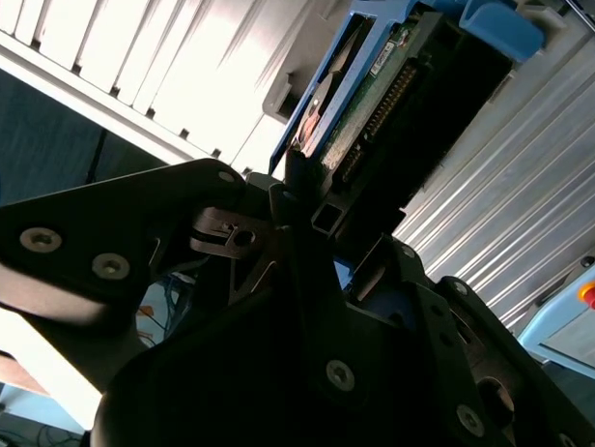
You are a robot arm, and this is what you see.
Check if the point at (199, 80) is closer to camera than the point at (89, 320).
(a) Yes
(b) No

b

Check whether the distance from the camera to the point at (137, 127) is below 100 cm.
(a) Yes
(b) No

a

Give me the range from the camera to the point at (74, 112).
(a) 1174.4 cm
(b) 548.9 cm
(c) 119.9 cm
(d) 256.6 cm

c

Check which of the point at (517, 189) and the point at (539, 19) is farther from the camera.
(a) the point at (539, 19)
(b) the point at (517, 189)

b

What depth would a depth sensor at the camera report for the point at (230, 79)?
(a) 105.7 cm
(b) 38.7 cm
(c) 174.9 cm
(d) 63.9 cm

b

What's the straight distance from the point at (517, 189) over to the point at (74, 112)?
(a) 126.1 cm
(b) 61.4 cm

a

